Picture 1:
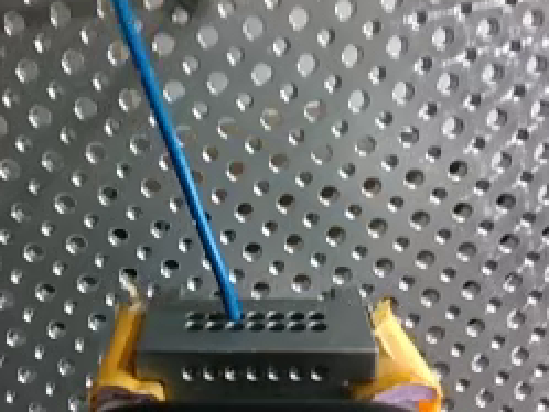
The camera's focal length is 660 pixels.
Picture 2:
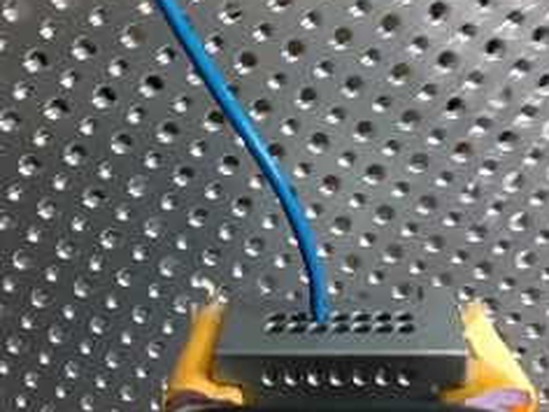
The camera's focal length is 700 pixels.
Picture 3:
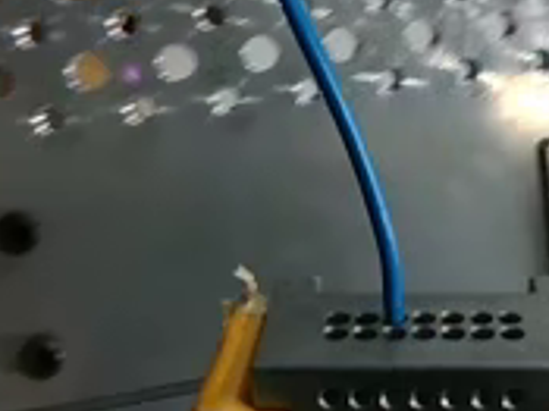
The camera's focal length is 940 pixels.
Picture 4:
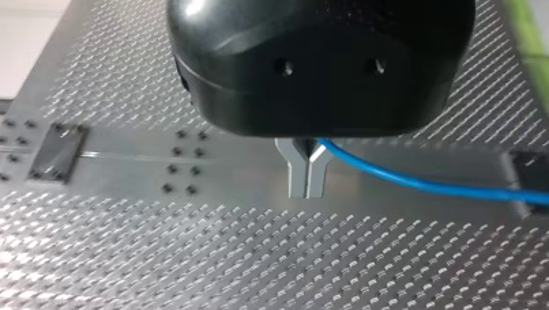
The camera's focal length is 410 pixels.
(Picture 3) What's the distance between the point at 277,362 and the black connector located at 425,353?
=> 1.8 cm
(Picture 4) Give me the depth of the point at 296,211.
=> 50.7 cm
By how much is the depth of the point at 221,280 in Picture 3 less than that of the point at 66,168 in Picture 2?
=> 7.1 cm
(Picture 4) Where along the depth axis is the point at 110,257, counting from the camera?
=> 46.9 cm
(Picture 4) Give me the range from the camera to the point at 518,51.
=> 69.5 cm
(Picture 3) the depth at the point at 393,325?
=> 11.8 cm
